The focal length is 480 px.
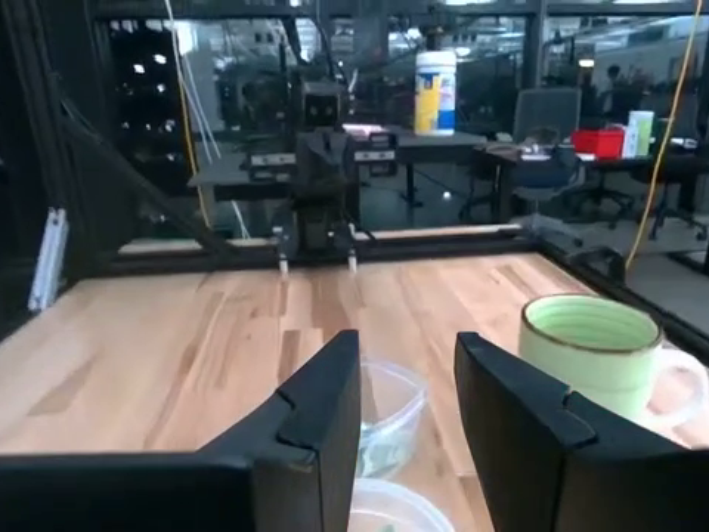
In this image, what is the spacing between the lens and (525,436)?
6.8 cm

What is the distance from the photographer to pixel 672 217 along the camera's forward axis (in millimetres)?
3771

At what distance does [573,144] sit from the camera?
8.919ft

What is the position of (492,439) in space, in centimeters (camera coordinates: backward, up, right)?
(-8.1, -3.0, 2.4)

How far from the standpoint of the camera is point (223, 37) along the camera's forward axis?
11.190 feet

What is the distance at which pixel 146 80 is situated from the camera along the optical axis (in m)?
3.443

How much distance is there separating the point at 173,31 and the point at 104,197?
10.156ft

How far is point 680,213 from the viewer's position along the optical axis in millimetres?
3638

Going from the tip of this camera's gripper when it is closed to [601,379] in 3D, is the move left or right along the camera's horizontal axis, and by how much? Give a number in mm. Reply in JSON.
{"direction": "right", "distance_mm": 141}

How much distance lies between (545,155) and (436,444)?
8.624 feet

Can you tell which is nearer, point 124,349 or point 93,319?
point 124,349

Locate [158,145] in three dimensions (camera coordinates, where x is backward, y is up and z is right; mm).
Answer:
(-3563, 890, -1442)

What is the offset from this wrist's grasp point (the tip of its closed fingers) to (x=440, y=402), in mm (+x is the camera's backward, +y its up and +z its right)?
(-298, -98, 60)

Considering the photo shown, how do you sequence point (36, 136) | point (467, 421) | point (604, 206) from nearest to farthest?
point (467, 421) < point (36, 136) < point (604, 206)

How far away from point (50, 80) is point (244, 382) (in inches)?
19.76

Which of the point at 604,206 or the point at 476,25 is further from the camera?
the point at 604,206

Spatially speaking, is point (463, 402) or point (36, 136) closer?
point (463, 402)

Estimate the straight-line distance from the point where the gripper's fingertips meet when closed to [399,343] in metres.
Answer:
0.408

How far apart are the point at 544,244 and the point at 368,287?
0.330 metres

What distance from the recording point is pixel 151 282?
0.707 m

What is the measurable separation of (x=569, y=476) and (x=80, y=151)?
0.775 metres

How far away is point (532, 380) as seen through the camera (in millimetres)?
78

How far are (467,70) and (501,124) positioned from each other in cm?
51.4

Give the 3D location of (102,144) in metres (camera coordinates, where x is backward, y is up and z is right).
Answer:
(-0.689, 0.174, -0.359)

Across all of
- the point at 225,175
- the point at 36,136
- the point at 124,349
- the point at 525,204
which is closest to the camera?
the point at 124,349

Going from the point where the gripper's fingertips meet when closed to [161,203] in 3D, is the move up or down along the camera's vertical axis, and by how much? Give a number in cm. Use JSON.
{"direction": "up", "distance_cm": 11.7}

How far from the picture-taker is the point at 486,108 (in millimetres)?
3844
